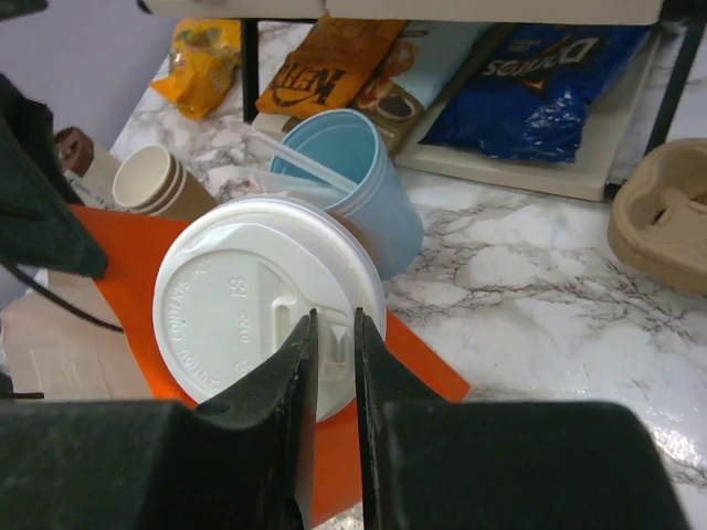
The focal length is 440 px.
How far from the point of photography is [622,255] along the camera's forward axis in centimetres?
34.4

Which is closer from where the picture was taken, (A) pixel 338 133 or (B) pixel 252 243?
(B) pixel 252 243

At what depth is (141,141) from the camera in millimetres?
749

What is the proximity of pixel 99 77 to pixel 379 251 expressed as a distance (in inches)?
27.17

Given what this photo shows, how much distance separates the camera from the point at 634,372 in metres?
0.360

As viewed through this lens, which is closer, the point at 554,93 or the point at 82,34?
the point at 554,93

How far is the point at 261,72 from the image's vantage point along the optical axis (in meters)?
0.704

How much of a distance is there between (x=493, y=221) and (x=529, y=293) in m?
0.087

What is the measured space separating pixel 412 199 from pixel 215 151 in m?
0.340

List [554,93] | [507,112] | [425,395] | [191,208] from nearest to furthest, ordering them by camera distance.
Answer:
[425,395] < [554,93] < [507,112] < [191,208]

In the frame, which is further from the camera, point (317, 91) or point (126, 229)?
point (317, 91)

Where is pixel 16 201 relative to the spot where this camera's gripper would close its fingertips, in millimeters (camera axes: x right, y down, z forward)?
(-146, -49, 43)

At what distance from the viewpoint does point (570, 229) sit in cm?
42.5

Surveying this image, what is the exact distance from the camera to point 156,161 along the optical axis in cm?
51.9

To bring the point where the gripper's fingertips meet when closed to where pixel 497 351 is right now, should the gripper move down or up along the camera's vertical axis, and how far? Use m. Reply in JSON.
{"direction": "down", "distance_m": 0.060}

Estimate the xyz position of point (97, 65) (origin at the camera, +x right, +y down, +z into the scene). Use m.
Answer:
(-0.467, -0.364, 0.773)

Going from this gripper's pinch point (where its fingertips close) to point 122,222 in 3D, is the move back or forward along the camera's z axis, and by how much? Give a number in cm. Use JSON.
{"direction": "forward", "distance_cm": 8.8}

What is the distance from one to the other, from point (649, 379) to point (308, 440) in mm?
362

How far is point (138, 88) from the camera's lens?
847mm

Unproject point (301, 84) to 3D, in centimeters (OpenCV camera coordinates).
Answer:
(-6.9, -22.8, 53.9)

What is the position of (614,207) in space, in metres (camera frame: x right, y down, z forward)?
(0.203, -0.047, 0.337)

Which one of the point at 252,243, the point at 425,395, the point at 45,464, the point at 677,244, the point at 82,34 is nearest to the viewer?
the point at 45,464

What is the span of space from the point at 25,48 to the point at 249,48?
384 millimetres

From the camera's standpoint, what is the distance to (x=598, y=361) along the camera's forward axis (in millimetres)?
373

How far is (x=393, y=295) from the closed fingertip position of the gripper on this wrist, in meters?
0.322

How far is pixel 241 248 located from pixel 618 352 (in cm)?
35.6

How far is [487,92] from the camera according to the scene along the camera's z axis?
442mm
